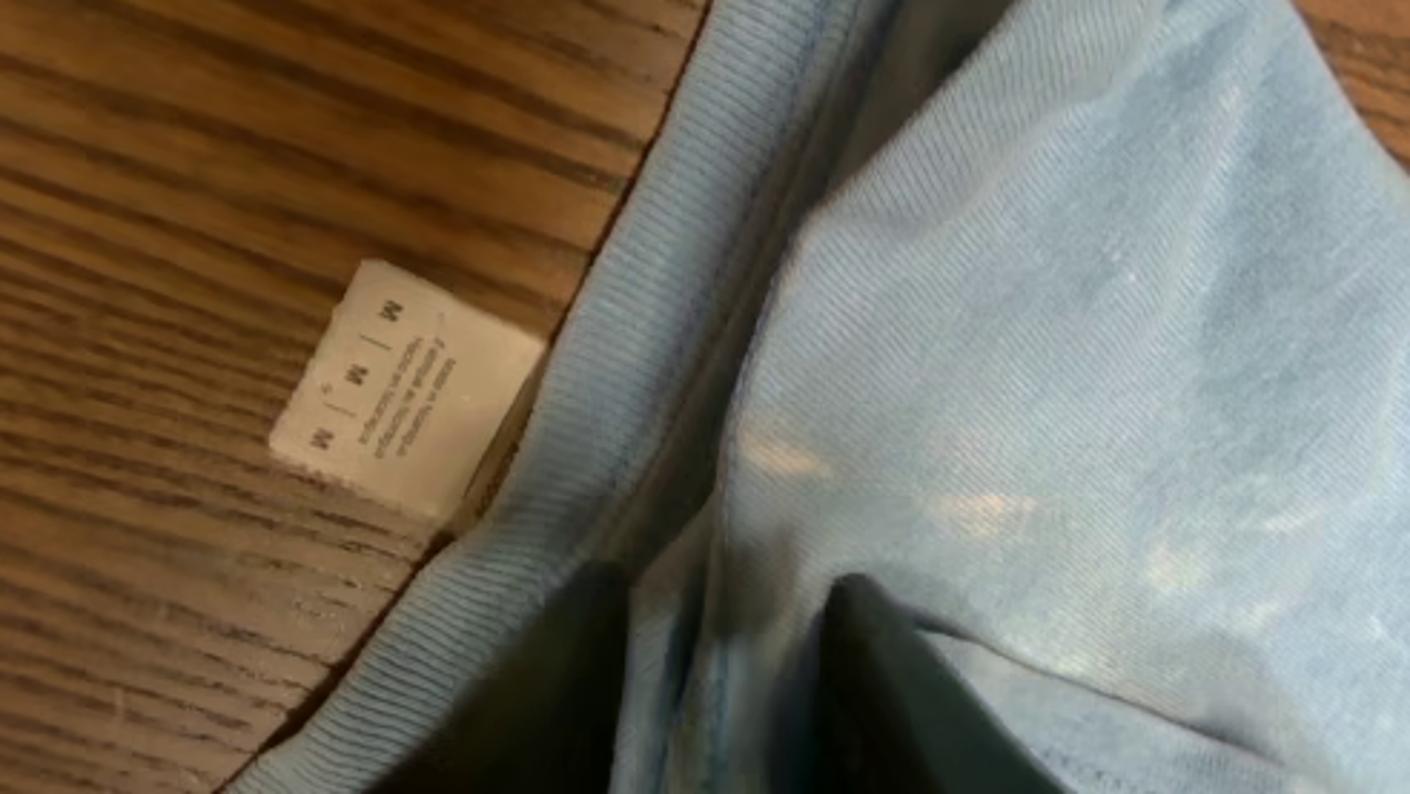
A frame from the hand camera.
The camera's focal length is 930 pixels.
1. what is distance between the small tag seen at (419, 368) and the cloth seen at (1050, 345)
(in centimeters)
Close to 8cm.
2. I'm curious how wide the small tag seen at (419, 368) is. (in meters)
Somewhere near 0.02m.
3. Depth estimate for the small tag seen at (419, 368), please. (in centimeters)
Depth: 11cm.
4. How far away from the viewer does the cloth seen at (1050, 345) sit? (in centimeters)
Approximately 11cm.
